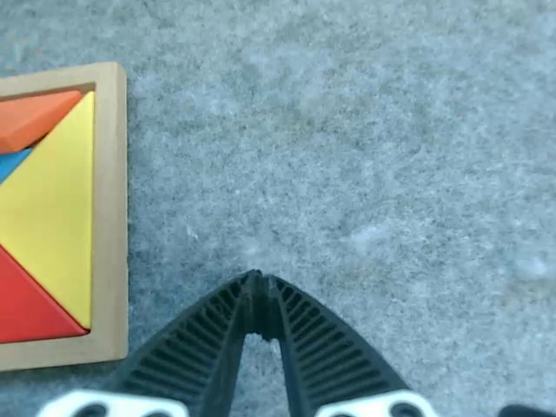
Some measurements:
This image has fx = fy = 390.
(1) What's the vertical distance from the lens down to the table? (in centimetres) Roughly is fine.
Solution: 15
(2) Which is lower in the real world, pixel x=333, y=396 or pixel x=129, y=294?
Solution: pixel x=129, y=294
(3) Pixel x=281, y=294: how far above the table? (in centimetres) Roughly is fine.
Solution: 3
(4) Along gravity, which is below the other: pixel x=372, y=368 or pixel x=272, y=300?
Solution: pixel x=272, y=300
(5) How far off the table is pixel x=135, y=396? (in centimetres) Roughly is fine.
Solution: 7
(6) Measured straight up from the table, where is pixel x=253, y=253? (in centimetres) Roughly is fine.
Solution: 0
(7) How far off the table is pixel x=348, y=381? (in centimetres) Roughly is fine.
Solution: 6
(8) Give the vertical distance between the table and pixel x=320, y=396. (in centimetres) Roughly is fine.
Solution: 6
